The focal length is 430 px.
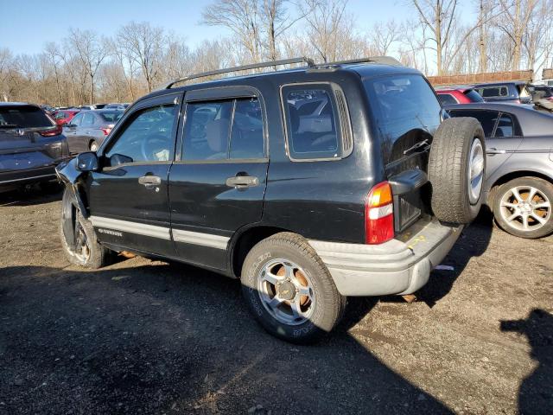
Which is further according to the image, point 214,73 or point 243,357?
point 214,73

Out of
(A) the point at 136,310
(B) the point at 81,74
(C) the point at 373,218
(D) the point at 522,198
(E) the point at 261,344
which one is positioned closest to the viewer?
(C) the point at 373,218

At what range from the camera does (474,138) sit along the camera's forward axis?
312 centimetres

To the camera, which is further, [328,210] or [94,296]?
[94,296]

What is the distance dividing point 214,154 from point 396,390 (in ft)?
6.69

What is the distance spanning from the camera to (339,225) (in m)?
2.67

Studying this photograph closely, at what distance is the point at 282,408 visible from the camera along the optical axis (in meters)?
2.43

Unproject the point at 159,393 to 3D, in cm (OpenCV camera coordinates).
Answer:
(-71, 112, 259)

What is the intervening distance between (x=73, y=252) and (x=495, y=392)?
13.9 feet

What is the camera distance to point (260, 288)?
3.15 m

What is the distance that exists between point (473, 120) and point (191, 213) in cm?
223

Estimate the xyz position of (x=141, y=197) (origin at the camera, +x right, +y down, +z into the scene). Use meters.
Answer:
(-1.18, -0.09, 3.74)

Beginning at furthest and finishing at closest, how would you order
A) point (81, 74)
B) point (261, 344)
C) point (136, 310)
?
point (81, 74), point (136, 310), point (261, 344)

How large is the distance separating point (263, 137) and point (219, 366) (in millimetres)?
1575

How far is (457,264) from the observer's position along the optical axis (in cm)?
428

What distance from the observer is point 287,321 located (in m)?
3.08

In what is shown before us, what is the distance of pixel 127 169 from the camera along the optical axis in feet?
12.6

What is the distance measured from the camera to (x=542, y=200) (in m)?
4.91

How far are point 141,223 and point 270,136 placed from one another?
5.16 ft

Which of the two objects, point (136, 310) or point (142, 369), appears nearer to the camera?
point (142, 369)

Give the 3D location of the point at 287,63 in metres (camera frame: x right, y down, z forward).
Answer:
(0.08, -1.09, 3.24)

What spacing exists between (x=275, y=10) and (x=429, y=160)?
98.9 ft

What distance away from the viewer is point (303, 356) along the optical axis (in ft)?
9.55
